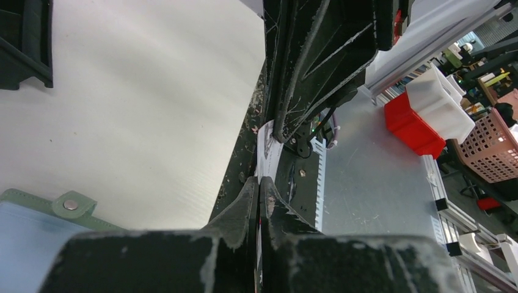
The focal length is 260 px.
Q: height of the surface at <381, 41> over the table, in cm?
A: 23.9 cm
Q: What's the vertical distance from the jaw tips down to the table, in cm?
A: 16.4 cm
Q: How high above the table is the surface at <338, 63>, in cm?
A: 21.6 cm
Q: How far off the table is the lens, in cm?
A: 27.7 cm
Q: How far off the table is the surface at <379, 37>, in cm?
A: 24.0 cm
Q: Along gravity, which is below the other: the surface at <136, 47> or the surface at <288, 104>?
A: the surface at <136, 47>
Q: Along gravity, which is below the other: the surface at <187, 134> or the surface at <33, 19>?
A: the surface at <187, 134>
